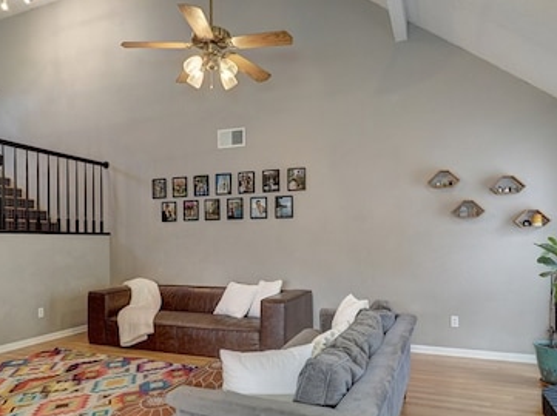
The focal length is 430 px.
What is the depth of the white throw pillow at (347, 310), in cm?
308.0
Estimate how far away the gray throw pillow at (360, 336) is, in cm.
236.1
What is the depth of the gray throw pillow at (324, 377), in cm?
176.7
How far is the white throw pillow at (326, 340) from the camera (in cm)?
234.6
